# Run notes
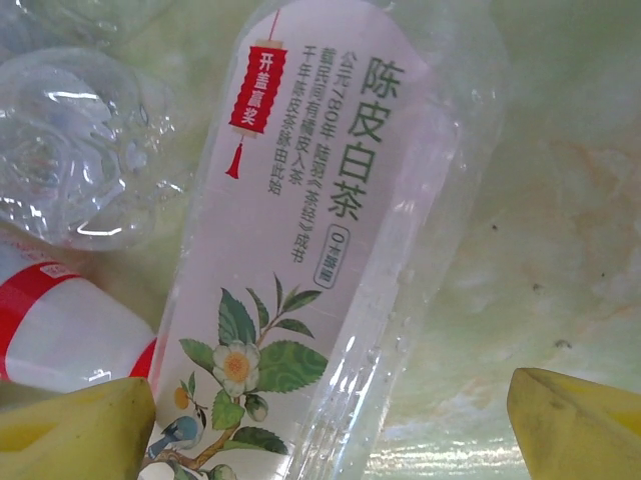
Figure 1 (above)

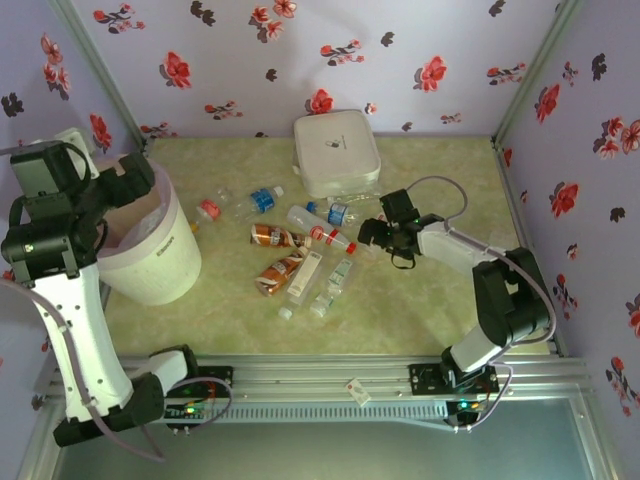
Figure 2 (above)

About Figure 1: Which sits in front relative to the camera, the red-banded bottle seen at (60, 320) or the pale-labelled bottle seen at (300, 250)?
The pale-labelled bottle is closest.
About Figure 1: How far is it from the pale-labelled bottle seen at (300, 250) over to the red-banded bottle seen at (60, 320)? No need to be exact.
Straight line: 11 centimetres.
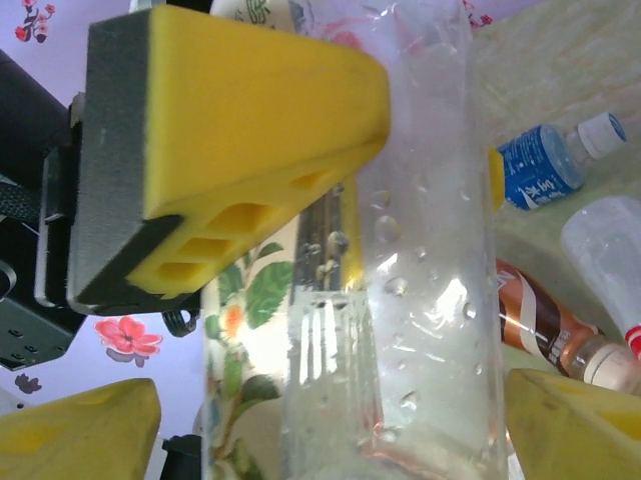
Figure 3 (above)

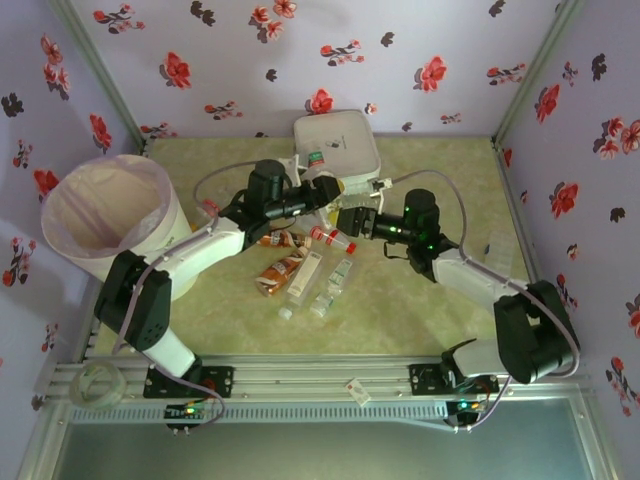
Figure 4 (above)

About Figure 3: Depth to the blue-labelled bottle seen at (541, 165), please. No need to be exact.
31 centimetres or so.
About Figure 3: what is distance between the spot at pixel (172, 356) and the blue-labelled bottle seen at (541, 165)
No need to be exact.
Roughly 69 centimetres.
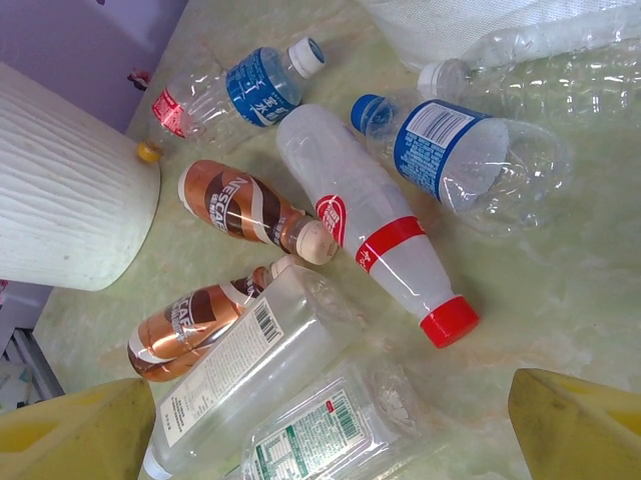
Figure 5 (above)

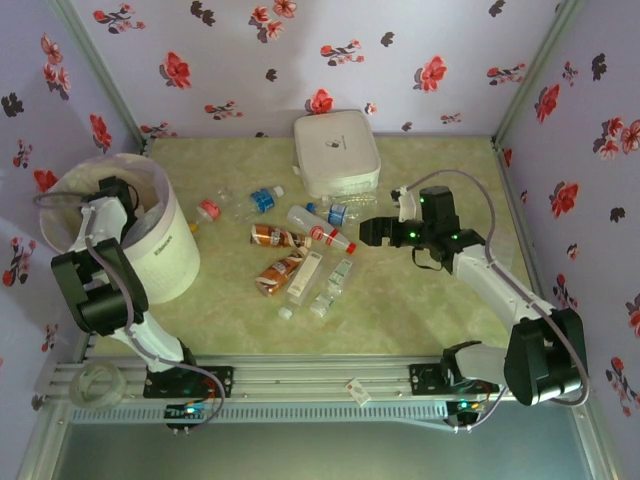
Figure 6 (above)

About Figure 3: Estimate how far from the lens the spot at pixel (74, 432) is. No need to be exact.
The depth is 7 centimetres.
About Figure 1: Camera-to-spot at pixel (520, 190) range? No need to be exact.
Around 12 centimetres.
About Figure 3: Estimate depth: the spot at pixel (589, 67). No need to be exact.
About 39 centimetres from the camera.
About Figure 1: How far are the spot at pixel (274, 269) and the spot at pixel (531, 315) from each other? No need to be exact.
About 9 centimetres.
